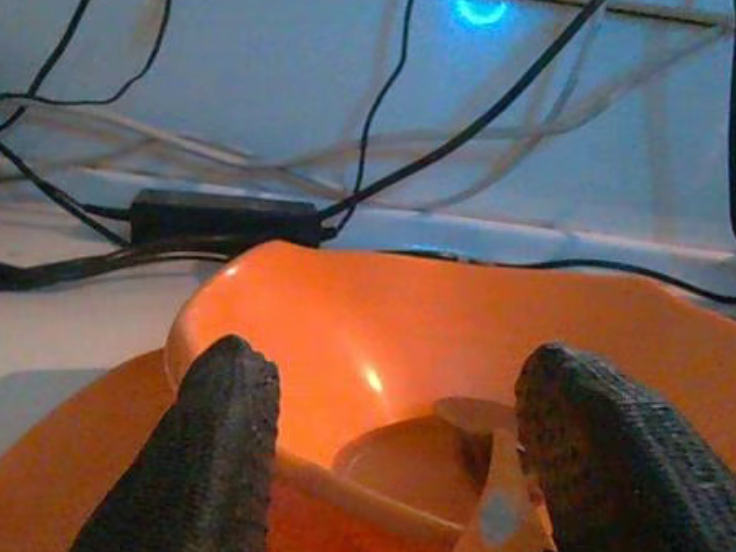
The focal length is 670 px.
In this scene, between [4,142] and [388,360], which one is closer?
[388,360]

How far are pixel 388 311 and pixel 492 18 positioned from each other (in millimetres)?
295

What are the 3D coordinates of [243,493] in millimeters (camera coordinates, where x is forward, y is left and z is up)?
(69, 13, -23)

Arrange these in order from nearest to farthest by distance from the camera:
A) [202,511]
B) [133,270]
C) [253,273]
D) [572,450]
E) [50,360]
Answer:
[202,511]
[572,450]
[253,273]
[50,360]
[133,270]

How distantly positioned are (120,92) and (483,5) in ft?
0.865

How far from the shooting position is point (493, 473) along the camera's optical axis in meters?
0.100

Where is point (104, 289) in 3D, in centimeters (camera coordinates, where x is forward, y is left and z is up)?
(36.6, 14.7, -0.8)

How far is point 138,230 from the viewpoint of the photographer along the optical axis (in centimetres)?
44.9

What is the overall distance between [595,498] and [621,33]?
1.537 feet

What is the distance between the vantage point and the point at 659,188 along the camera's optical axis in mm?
519

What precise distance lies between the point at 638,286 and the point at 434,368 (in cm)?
8.4

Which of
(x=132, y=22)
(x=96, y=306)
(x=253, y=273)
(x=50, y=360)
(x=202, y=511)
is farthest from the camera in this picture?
(x=132, y=22)

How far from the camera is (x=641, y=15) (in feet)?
1.537

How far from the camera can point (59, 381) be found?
26.0cm

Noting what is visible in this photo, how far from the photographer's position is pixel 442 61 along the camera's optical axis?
0.476m

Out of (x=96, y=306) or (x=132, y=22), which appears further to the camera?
(x=132, y=22)

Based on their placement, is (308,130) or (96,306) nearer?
(96,306)

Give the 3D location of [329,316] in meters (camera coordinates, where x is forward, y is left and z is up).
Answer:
(0.241, 0.014, -0.015)

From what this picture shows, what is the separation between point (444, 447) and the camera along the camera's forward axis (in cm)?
22.4

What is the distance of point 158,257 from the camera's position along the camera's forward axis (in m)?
0.407

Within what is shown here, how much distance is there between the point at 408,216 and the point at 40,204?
271 mm

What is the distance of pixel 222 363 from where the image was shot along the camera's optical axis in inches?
3.64

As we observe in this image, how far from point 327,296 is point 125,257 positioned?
19.0 cm
